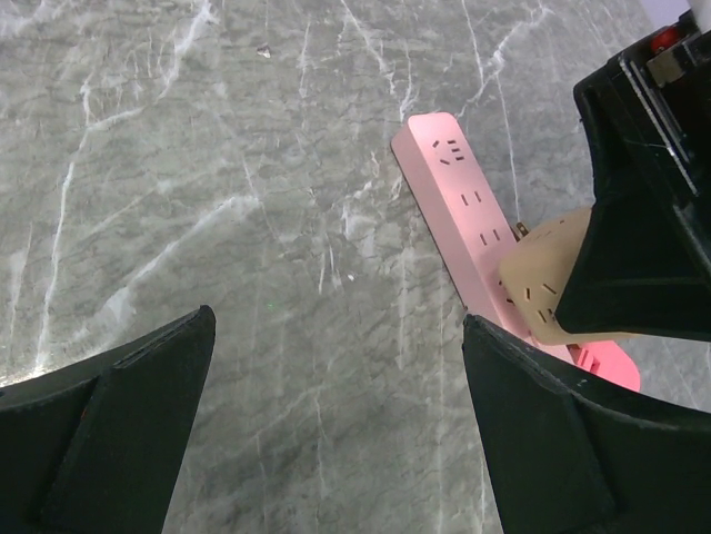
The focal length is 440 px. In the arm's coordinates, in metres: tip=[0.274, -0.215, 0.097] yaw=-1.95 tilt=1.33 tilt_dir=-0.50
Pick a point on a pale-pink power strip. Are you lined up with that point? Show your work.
Pale-pink power strip: at (470, 228)
Spot straight below the gripper: (268, 365)
Error right in the picture ≈ 0.111 m
Error up in the picture ≈ 0.092 m
Picture right, in the arm's axes = (cos(yaw), sin(yaw)) = (cos(-1.95), sin(-1.95)) = (-0.370, -0.929)
Picture up, in the arm's axes = (-sin(yaw), cos(yaw)) = (0.929, -0.370)
Move = error right × picture right + error up × picture up = 0.111 × (-0.370, -0.929) + 0.092 × (0.929, -0.370) = (0.044, -0.137) m
Goal = tip + move = (0.274, -0.215) + (0.044, -0.137) = (0.318, -0.352) m
Length of the move = √(0.044² + (-0.137)²) = 0.144 m
Lined up (within 0.02 m)? 0.144 ≥ 0.02, so no
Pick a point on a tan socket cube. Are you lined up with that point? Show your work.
Tan socket cube: at (534, 272)
Spot straight below the gripper: (268, 365)
Error right in the picture ≈ 0.110 m
Error up in the picture ≈ 0.045 m
Picture right, in the arm's axes = (cos(yaw), sin(yaw)) = (cos(-1.95), sin(-1.95)) = (-0.370, -0.929)
Picture up, in the arm's axes = (-sin(yaw), cos(yaw)) = (0.929, -0.370)
Move = error right × picture right + error up × picture up = 0.110 × (-0.370, -0.929) + 0.045 × (0.929, -0.370) = (0.001, -0.119) m
Goal = tip + move = (0.274, -0.215) + (0.001, -0.119) = (0.275, -0.334) m
Length of the move = √(0.001² + (-0.119)²) = 0.119 m
Lined up (within 0.02 m)? 0.119 ≥ 0.02, so no
